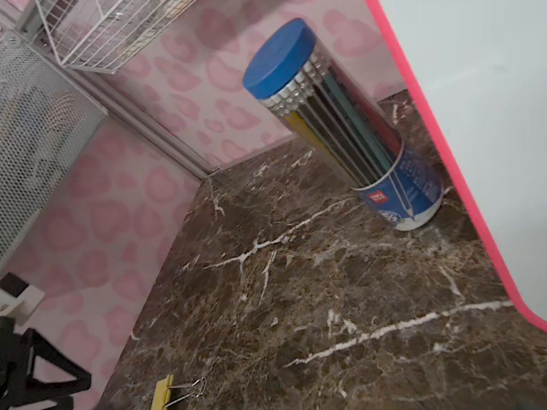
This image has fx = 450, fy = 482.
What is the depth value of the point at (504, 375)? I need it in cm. 30.1 centimetres
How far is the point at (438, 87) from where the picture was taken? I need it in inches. 8.1 inches
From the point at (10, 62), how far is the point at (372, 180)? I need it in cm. 57.8 centimetres
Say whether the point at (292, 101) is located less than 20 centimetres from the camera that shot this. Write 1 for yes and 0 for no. 0
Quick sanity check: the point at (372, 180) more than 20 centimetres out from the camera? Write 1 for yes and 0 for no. 1
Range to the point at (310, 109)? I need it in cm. 34.4 centimetres
